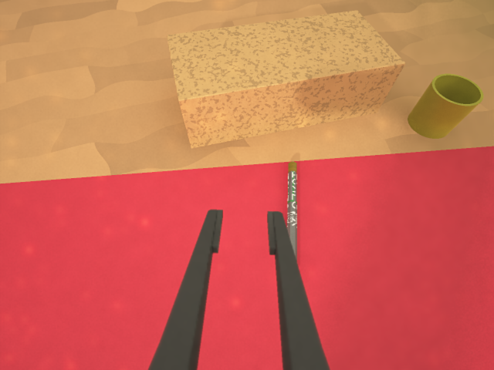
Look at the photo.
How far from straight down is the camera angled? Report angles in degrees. 31
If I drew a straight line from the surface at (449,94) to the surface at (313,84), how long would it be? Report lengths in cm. 17.0
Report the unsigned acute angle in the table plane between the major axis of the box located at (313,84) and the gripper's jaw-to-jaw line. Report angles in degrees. 16
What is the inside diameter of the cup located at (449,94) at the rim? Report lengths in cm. 4.4
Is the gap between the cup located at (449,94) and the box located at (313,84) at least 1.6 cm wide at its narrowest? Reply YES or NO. YES
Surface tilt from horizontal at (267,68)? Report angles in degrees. 0
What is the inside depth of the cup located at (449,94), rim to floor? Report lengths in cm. 4.6
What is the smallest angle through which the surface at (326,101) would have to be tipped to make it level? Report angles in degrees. 90
